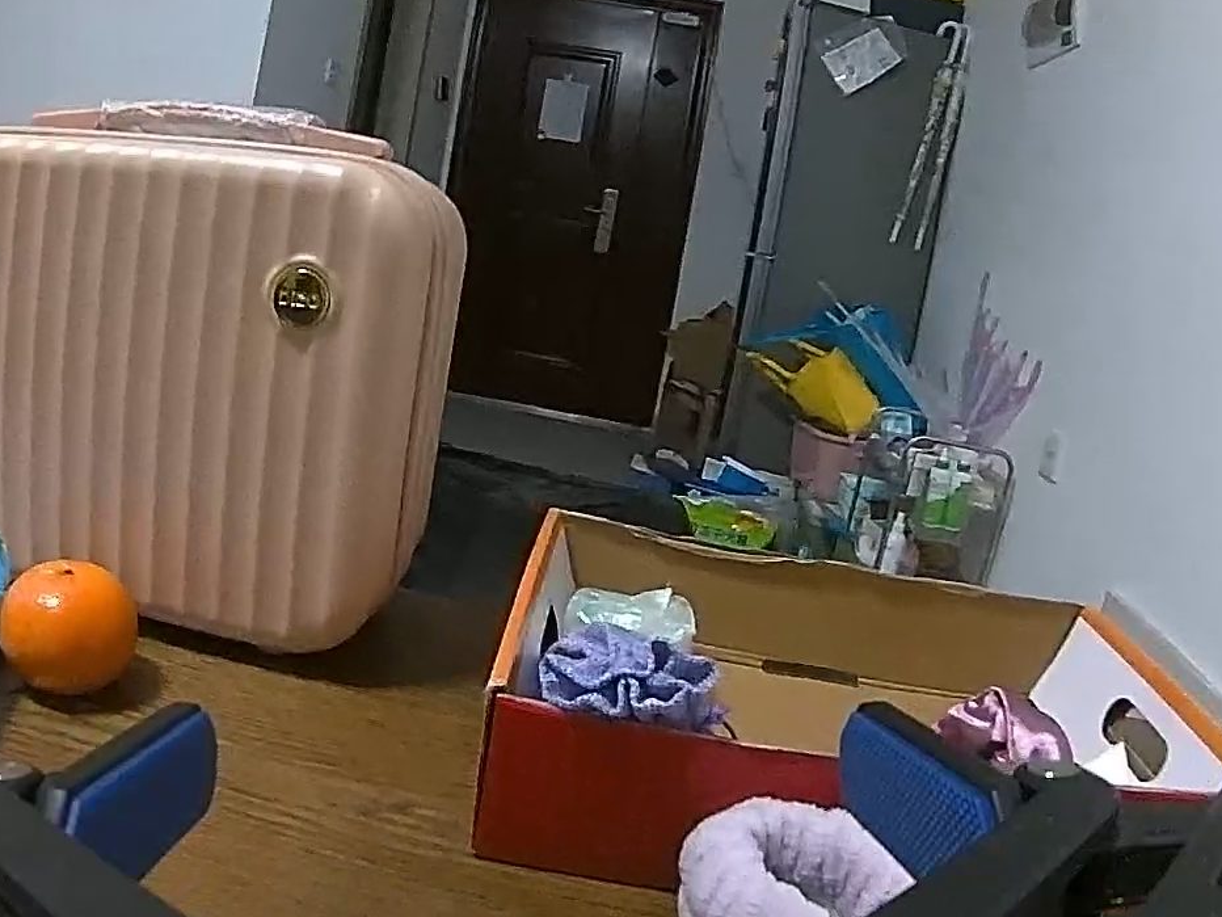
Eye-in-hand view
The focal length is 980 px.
How wide should I open the fingers to get around the lilac woven cloth seen at (605, 669)?
approx. 2.8 centimeters

What size is the lilac woven cloth seen at (605, 669) along its longest edge?
approx. 5.8 centimeters

Need depth of the cardboard box seen at (809, 639) from the camera.
approx. 53.7 centimeters

How far does the purple scrunchie seen at (1006, 728) lie from the point of view of this shot?
approx. 38.0 centimeters

